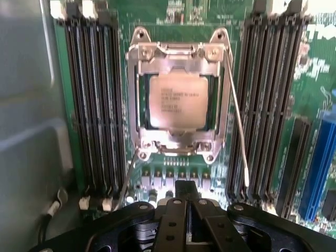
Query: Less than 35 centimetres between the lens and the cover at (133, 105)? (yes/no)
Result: Yes
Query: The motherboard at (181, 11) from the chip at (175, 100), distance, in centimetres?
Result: Somewhere around 6.1 centimetres.
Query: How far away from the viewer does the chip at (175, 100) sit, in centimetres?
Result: Roughly 15.1 centimetres from the viewpoint.
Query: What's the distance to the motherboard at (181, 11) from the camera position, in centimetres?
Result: I'd say 13.9 centimetres.
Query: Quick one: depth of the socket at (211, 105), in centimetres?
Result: The socket at (211, 105) sits about 15.3 centimetres away.
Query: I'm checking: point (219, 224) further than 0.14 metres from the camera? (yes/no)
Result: No
